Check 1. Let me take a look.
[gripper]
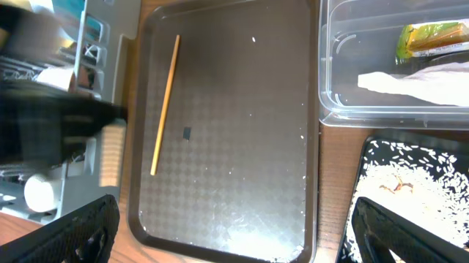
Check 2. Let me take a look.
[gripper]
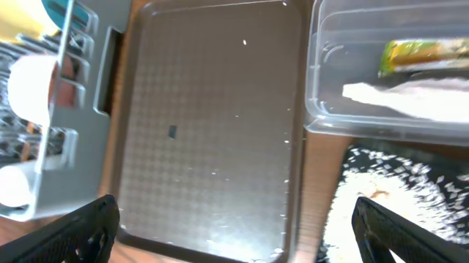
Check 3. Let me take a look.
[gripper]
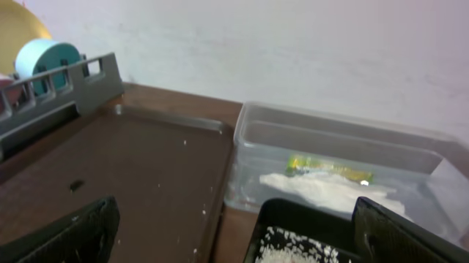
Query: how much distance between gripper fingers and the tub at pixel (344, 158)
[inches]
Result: 13.7 in.
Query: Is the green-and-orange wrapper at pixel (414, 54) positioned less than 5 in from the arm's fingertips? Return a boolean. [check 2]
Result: False
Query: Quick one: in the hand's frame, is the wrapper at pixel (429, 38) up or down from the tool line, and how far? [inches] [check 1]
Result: 2.2 in up.
